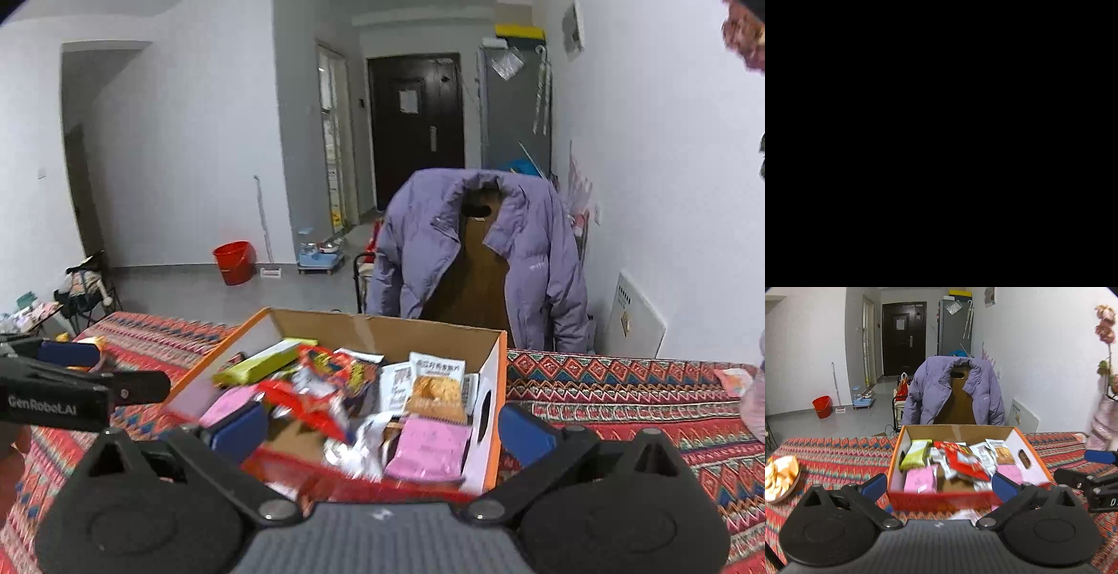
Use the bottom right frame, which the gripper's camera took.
Give me the range from the camera to the surface at (x=867, y=449). Answer in a sentence.
=> I'd say 0.447 m.
Order the pink packet at (x=919, y=481) and the green packet at (x=914, y=454) by distance to the camera: which is closest? Tell me briefly.
=> the pink packet
Between the pink packet at (x=919, y=481) and the green packet at (x=914, y=454), what's the distance? Tell me briefly.
=> Somewhere around 0.075 m.
Report the depth value at the patterned tablecloth at (x=831, y=454). Answer in a sentence.
=> It's 0.413 m away.
The red packet at (x=965, y=461) — depth? Answer in a sentence.
=> It's roughly 0.312 m from the lens.
From this vantage point, how far off is the surface at (x=1044, y=333)? Tell me briefly.
=> Roughly 0.816 m.
